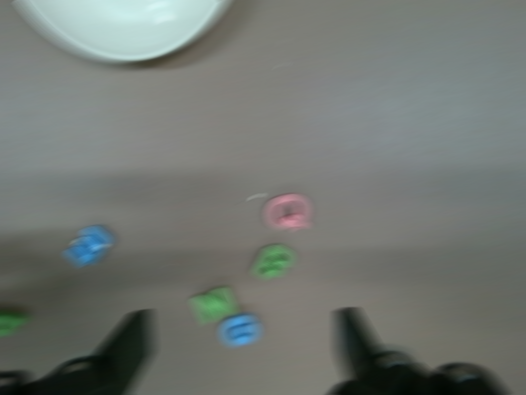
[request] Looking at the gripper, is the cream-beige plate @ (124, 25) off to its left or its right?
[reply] It's left for the cream-beige plate @ (124, 25).
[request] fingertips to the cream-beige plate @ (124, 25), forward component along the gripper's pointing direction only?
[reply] Something like 137 mm.
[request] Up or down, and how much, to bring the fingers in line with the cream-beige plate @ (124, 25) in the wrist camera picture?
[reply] 197 mm up.
